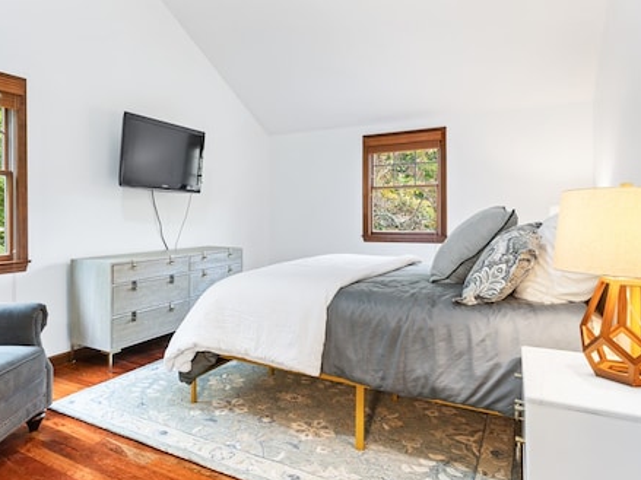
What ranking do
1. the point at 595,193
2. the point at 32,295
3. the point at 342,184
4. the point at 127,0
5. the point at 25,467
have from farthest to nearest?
the point at 342,184
the point at 127,0
the point at 32,295
the point at 25,467
the point at 595,193

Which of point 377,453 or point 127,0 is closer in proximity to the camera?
point 377,453

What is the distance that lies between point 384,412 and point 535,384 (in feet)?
3.93

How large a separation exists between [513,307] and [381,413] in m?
0.94

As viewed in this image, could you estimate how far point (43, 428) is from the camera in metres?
2.11

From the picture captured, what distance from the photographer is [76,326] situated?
119 inches

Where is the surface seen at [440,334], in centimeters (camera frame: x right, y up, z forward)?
(47, -38, 191)

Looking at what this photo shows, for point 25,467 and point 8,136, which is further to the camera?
point 8,136

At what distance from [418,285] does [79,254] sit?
7.91 feet

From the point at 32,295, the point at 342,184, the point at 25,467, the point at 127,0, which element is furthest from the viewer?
the point at 342,184

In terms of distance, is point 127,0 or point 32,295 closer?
point 32,295

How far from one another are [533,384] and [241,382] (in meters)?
1.81

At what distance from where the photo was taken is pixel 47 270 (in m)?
2.88

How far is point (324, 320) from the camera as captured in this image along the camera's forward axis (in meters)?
2.08

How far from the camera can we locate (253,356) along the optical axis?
2165mm

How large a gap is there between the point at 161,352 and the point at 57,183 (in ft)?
4.90

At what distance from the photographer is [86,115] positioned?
310cm

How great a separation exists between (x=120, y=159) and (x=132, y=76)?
76 centimetres

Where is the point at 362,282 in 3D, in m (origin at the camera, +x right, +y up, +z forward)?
(0.21, -0.22, 2.42)

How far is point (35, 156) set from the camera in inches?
108

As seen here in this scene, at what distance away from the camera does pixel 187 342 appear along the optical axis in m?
2.24

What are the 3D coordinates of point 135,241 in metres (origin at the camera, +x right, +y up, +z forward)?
(-1.58, -0.01, 3.60)

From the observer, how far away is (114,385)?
104 inches
